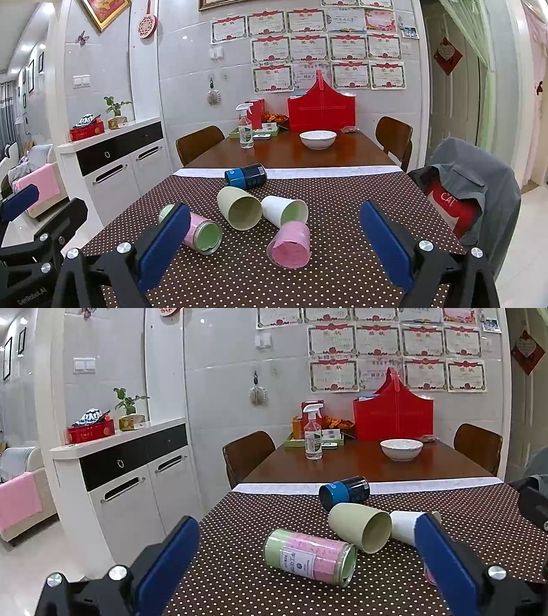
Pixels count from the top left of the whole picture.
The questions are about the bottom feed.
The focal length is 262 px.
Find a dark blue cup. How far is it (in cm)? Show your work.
Position in the image: (345, 491)
Edge pixels: (320, 500), (369, 486)
Span in pixels = sqrt((369 - 320)^2 + (500 - 486)^2) = 51 px
Actual span: about 12.4 cm
Distance = focal length * actual span / span in pixels = 262 * 12.4 / 51 = 63.7 cm
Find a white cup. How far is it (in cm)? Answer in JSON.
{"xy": [404, 525], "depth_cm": 42.9}
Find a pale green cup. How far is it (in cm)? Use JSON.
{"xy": [360, 526], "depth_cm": 41.4}
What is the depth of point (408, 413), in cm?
126.7
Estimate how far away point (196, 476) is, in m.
1.752
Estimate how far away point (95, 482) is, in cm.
86.6
